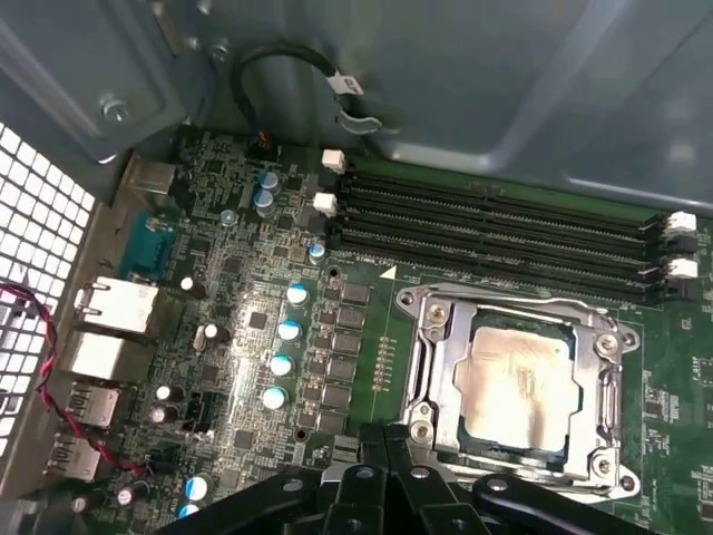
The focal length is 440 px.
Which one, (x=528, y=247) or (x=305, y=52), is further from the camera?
(x=528, y=247)

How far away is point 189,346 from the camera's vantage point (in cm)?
17.8

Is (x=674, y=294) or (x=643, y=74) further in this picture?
(x=674, y=294)

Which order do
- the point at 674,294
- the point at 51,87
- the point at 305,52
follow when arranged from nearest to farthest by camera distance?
the point at 51,87
the point at 305,52
the point at 674,294

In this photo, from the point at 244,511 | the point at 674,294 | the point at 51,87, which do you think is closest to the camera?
the point at 244,511

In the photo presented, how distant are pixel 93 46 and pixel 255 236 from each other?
92mm

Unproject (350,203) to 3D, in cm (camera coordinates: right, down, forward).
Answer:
(-0.2, -3.0, 19.1)

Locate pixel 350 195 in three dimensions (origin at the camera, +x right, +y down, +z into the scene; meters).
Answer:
(-0.002, -0.033, 0.192)

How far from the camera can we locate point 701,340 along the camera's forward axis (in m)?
0.18

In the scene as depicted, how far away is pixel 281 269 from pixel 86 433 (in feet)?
0.30

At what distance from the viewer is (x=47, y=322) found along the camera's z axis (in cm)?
14.0

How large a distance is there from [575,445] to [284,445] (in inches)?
4.38

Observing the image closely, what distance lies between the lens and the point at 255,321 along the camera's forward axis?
0.594 feet

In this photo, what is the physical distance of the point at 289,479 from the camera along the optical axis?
10.6 centimetres

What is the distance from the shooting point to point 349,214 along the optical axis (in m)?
0.19

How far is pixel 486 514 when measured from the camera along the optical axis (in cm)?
10.5

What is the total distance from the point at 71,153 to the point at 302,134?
9.5cm

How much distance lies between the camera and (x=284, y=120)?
191 millimetres

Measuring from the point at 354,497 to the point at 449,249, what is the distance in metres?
0.12

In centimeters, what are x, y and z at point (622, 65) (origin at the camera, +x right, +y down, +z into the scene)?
(8.3, -6.4, 13.5)

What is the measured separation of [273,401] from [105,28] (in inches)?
5.06

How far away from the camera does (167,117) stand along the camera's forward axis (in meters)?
0.15
